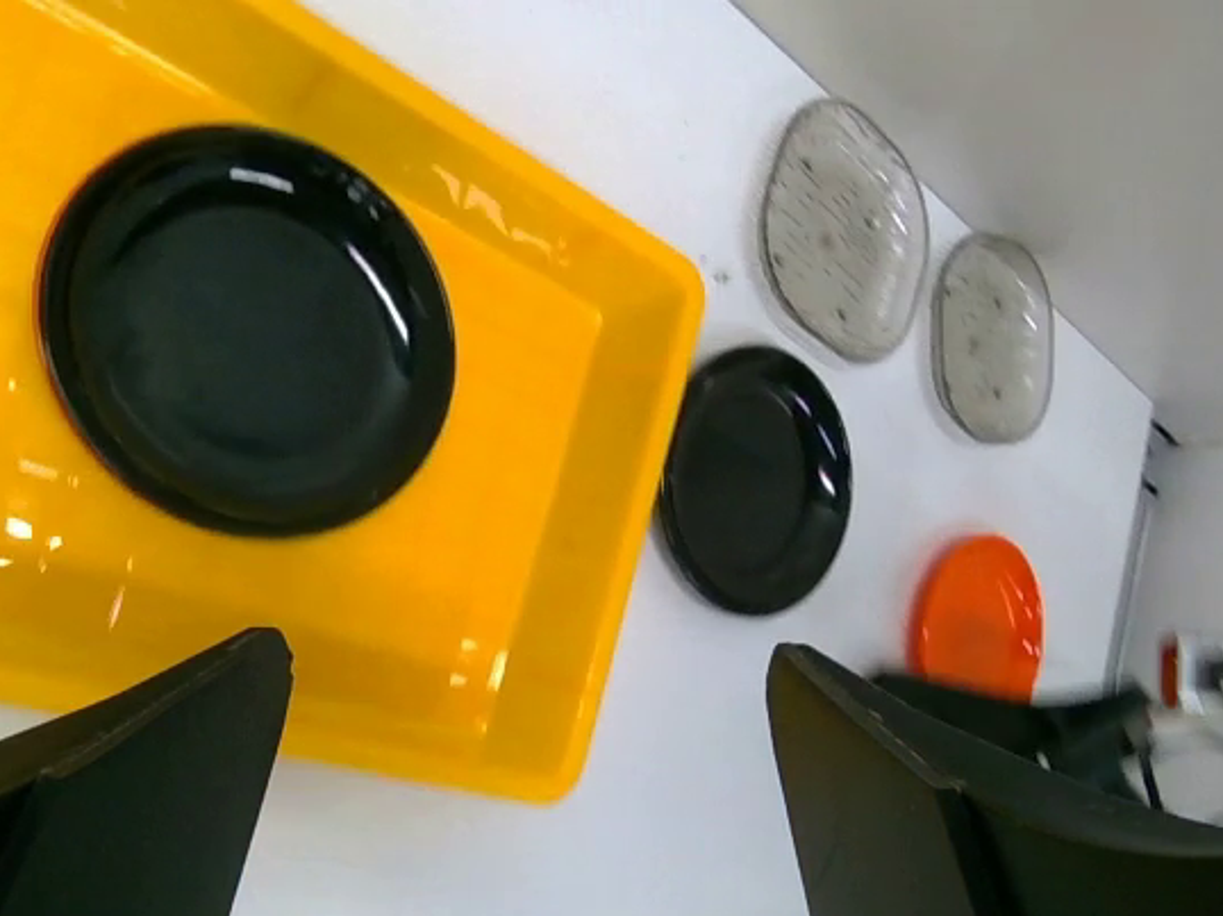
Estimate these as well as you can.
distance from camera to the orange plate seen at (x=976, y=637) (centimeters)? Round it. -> The orange plate seen at (x=976, y=637) appears at a camera distance of 64 centimeters.
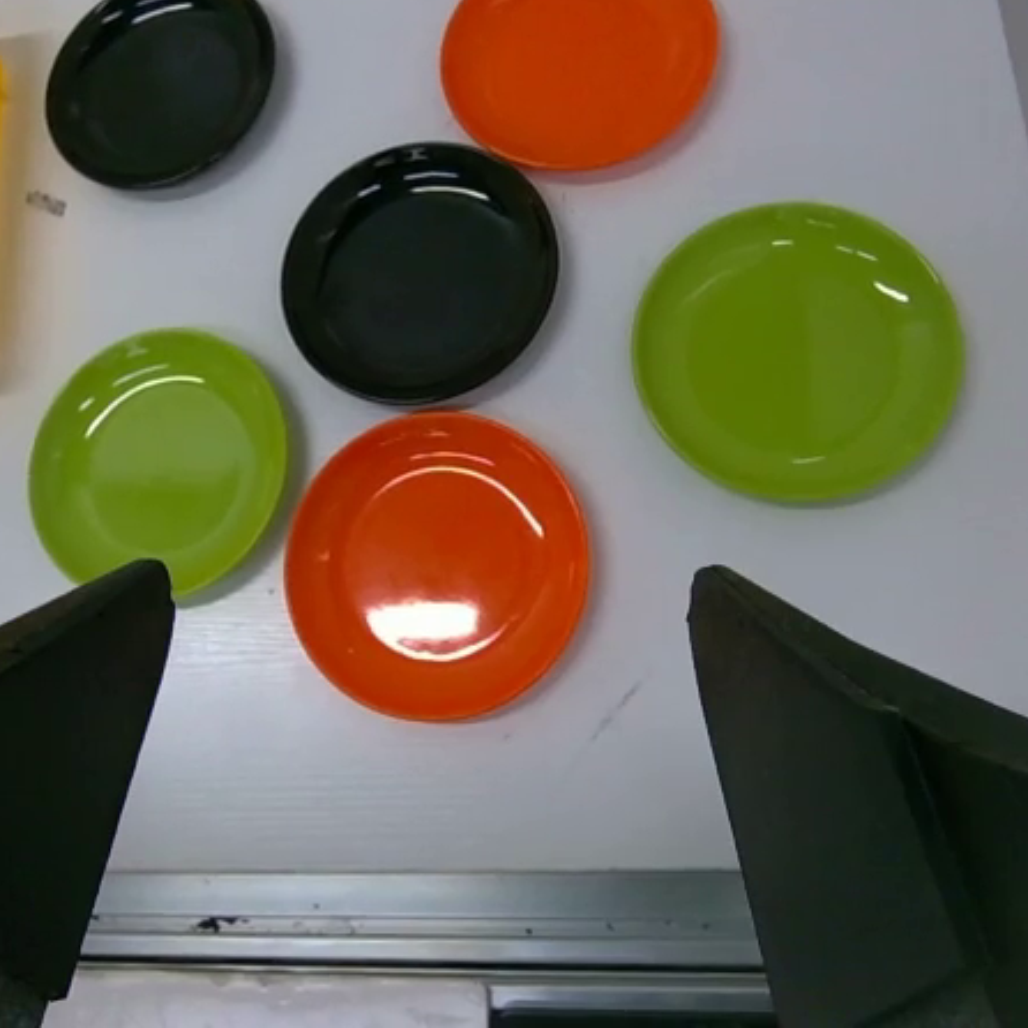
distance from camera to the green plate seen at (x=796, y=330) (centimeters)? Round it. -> The green plate seen at (x=796, y=330) appears at a camera distance of 44 centimeters.
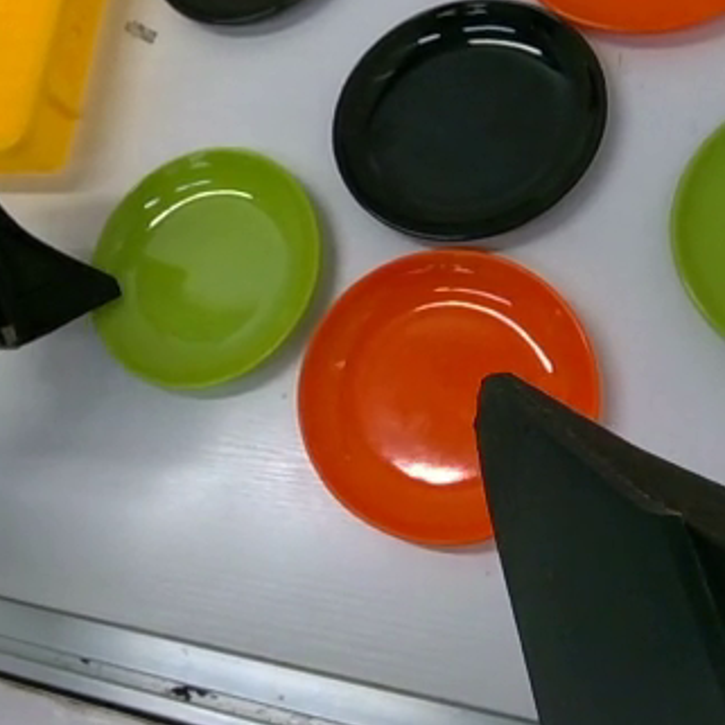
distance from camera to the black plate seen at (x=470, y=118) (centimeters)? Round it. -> The black plate seen at (x=470, y=118) appears at a camera distance of 50 centimeters.
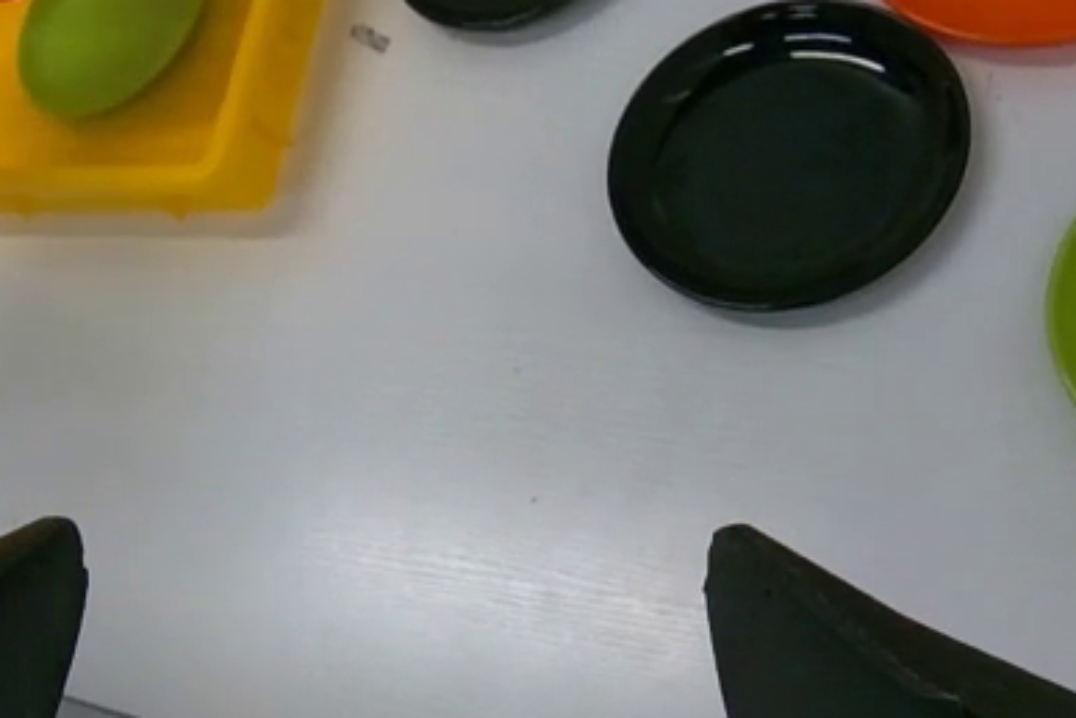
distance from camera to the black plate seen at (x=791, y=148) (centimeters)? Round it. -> The black plate seen at (x=791, y=148) appears at a camera distance of 48 centimeters.
